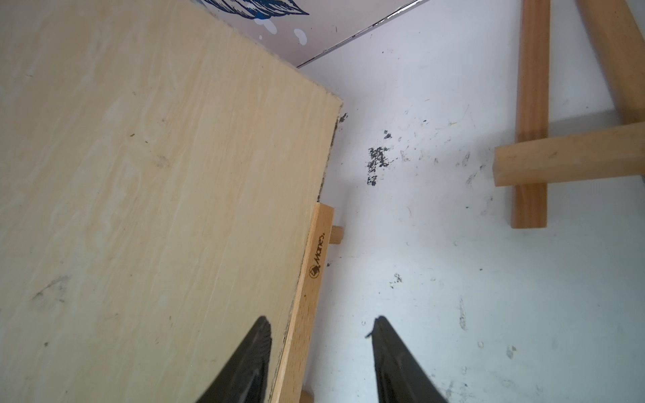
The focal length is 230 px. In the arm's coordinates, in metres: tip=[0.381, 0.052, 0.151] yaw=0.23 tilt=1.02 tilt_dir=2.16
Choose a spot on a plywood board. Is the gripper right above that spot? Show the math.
Plywood board: at (166, 133)
Going straight down, the gripper lands at: (398, 325)
Gap right in the image: about -0.105 m
Gap up in the image: about 0.113 m
Image right, in the arm's axes = (cos(yaw), sin(yaw)) = (cos(0.23), sin(0.23)) = (0.974, 0.228)
Image up, in the arm's axes = (-sin(yaw), cos(yaw)) = (-0.228, 0.974)
Move = gap right * image right + gap up * image up = -0.105 * (0.974, 0.228) + 0.113 * (-0.228, 0.974) = (-0.128, 0.086) m
Goal = tip + move = (0.381, 0.052) + (-0.128, 0.086) = (0.253, 0.138) m
Distance to move = sqrt((-0.128)^2 + 0.086^2) = 0.154 m
Lined up (within 0.02 m)? 0.154 >= 0.02, so no
